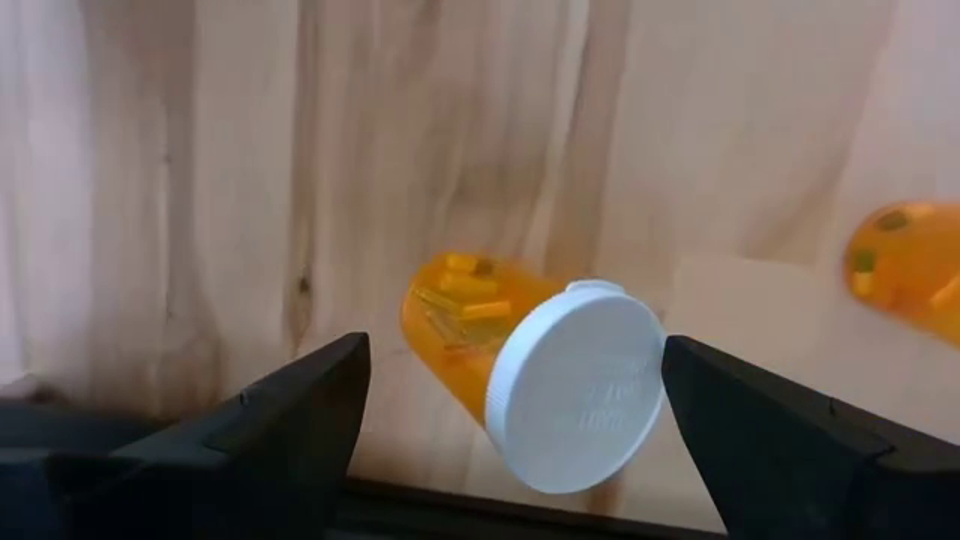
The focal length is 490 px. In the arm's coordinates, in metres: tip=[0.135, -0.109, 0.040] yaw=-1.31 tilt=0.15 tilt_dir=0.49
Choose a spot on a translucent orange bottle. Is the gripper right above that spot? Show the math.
Translucent orange bottle: pixel (902, 263)
Spot straight below the gripper: (527, 358)
Error right in the picture: about 0.115 m
Error up in the picture: about 0.014 m
Picture right, in the arm's axes = (cos(yaw), sin(yaw)) = (cos(-1.31), sin(-1.31)) = (0.258, -0.966)
Picture up, in the arm's axes = (-sin(yaw), cos(yaw)) = (0.966, 0.258)
Move = error right * picture right + error up * picture up = 0.115 * (0.258, -0.966) + 0.014 * (0.966, 0.258) = (0.043, -0.107) m
Target = tip + move = (0.135, -0.109) + (0.043, -0.107) = (0.178, -0.216) m
Distance to move = sqrt(0.043^2 + (-0.107)^2) = 0.115 m
Lined up (within 0.02 m)? 0.115 >= 0.02, so no
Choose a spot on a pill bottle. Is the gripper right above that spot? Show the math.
Pill bottle: pixel (537, 345)
Spot straight below the gripper: (527, 358)
Error right in the picture: about 0.003 m
Error up in the picture: about 0.006 m
Picture right, in the arm's axes = (cos(yaw), sin(yaw)) = (cos(-1.31), sin(-1.31)) = (0.258, -0.966)
Picture up, in the arm's axes = (-sin(yaw), cos(yaw)) = (0.966, 0.258)
Move = error right * picture right + error up * picture up = 0.003 * (0.258, -0.966) + 0.006 * (0.966, 0.258) = (0.007, -0.001) m
Target = tip + move = (0.135, -0.109) + (0.007, -0.001) = (0.142, -0.110) m
Distance to move = sqrt(0.007^2 + (-0.001)^2) = 0.007 m
Lined up (within 0.02 m)? 0.007 < 0.02, so yes
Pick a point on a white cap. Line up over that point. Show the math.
White cap: pixel (575, 389)
Spot straight below the gripper: (527, 358)
Error right in the picture: about 0.011 m
Error up in the picture: about -0.005 m
Picture right, in the arm's axes = (cos(yaw), sin(yaw)) = (cos(-1.31), sin(-1.31)) = (0.258, -0.966)
Picture up, in the arm's axes = (-sin(yaw), cos(yaw)) = (0.966, 0.258)
Move = error right * picture right + error up * picture up = 0.011 * (0.258, -0.966) + (-0.005) * (0.966, 0.258) = (-0.002, -0.012) m
Target = tip + move = (0.135, -0.109) + (-0.002, -0.012) = (0.133, -0.121) m
Distance to move = sqrt((-0.002)^2 + (-0.012)^2) = 0.012 m
Lined up already (within 0.02 m)? 0.012 < 0.02, so yes
